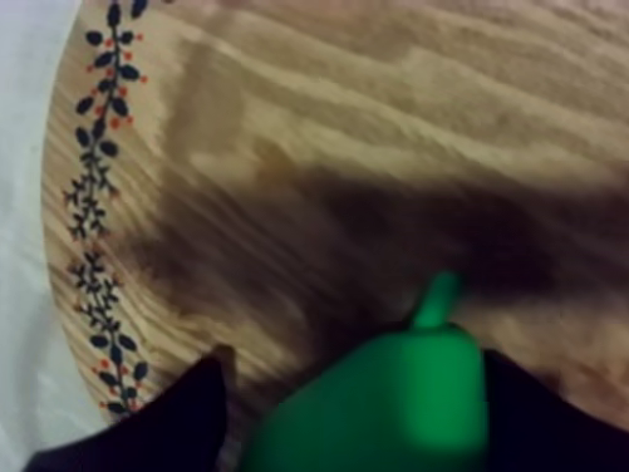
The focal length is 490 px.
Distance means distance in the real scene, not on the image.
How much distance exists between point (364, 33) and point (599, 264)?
97mm

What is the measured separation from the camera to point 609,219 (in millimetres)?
123

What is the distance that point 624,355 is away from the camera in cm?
12.9

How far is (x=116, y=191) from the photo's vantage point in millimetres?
158

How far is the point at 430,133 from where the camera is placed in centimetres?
13.2

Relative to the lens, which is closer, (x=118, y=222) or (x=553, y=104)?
(x=553, y=104)

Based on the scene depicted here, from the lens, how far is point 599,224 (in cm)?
12.4

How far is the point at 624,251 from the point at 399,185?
7.2 centimetres

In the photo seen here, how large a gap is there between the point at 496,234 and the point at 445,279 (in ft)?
0.066

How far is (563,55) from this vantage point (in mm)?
118

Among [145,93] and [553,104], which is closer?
[553,104]

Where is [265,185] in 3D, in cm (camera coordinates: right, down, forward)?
(-1.5, -1.5, 14.6)

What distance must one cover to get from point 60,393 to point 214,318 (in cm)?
11.0

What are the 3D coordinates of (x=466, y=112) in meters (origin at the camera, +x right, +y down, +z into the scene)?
(0.042, -0.035, 0.128)

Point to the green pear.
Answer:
(384,401)

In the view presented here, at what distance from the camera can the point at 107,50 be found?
0.491 ft

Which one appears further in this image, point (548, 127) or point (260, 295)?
point (260, 295)

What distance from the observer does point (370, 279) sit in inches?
5.68

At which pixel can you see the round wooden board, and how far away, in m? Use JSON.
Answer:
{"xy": [422, 124], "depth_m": 0.132}
